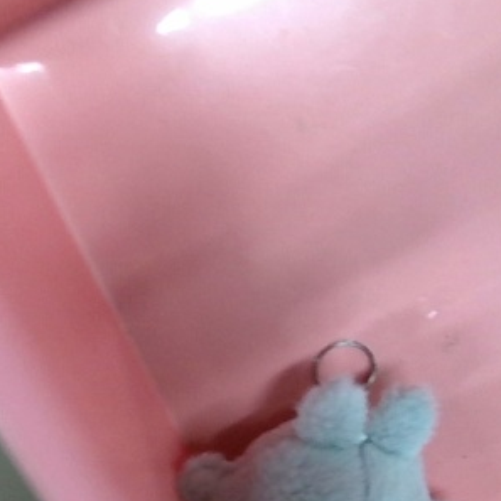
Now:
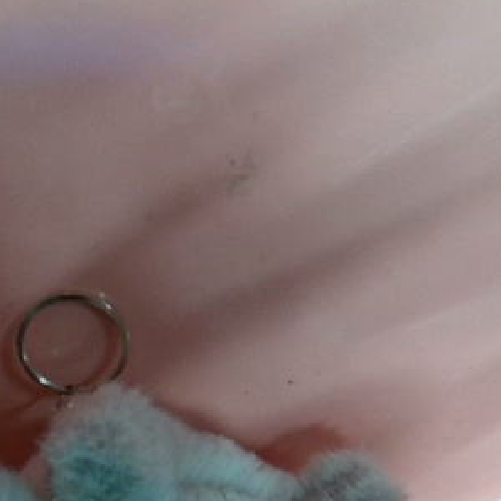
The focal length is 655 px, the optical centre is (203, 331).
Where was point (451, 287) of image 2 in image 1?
out of view
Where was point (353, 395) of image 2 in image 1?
[500, 468]
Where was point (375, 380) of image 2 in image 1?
out of view
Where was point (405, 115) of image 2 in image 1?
out of view
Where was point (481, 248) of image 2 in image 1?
out of view
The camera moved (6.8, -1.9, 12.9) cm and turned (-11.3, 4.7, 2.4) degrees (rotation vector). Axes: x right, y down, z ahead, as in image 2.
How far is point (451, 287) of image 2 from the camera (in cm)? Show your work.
Match in image 1: out of view, so can't triangulate
Depth by eye ~ 15.0 cm
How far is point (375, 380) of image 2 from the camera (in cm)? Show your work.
Match in image 1: out of view, so can't triangulate
Depth by eye ~ 16.5 cm
